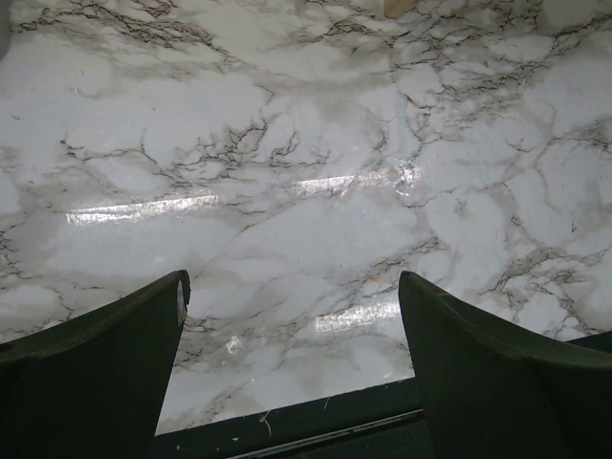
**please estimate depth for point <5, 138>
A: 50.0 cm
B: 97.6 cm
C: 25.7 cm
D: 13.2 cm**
C

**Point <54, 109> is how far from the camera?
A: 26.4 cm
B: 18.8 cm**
A

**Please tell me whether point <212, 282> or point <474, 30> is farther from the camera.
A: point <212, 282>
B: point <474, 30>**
B

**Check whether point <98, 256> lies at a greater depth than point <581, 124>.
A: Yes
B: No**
B

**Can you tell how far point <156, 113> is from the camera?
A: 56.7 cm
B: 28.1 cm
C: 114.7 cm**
B

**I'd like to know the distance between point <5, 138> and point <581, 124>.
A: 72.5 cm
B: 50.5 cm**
B

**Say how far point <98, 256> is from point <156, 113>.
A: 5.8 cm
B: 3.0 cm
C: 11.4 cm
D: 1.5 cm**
C

